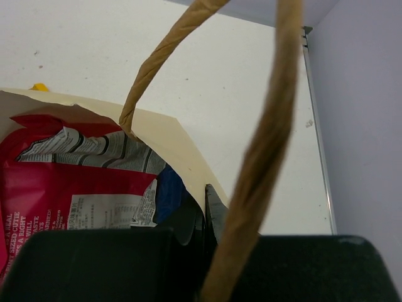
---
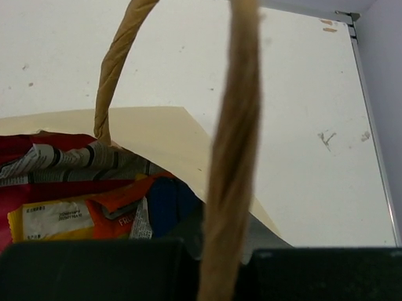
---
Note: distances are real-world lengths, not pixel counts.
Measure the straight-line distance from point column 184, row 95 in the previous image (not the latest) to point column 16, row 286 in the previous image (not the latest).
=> about 17.9 in
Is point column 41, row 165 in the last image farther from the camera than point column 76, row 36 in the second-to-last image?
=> no
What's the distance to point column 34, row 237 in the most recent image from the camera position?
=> about 7.8 in
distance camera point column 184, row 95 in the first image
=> about 18.3 in
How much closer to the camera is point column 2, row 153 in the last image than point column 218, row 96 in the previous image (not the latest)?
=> 11.0 in
